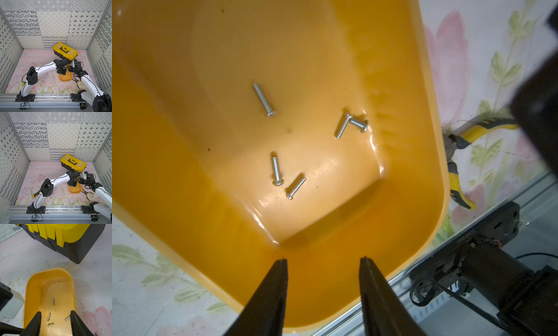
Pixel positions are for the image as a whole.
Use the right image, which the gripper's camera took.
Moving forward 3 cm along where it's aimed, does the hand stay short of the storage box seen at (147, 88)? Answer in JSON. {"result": true}
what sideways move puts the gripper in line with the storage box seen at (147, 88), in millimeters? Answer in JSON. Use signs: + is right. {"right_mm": -111}
